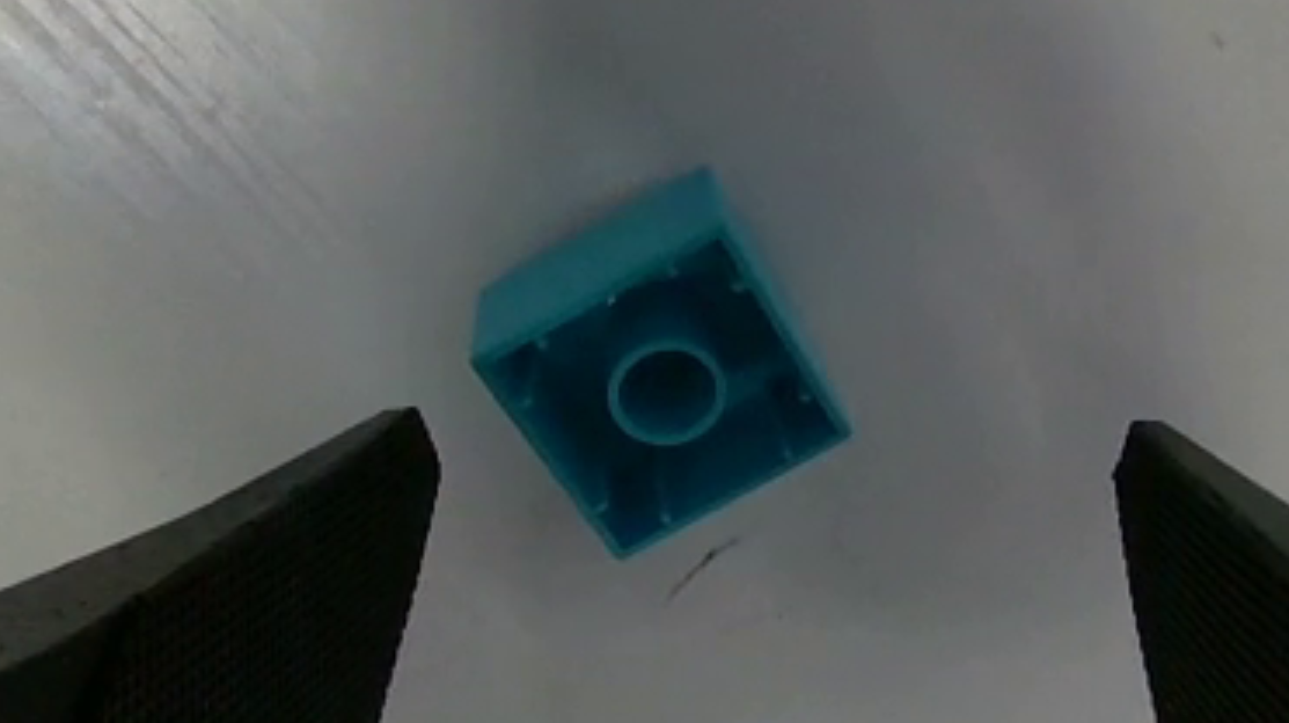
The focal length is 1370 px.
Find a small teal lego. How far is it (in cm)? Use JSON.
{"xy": [644, 356], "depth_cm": 15.4}
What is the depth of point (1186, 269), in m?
0.177
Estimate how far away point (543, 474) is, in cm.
17.4
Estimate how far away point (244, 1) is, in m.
0.144
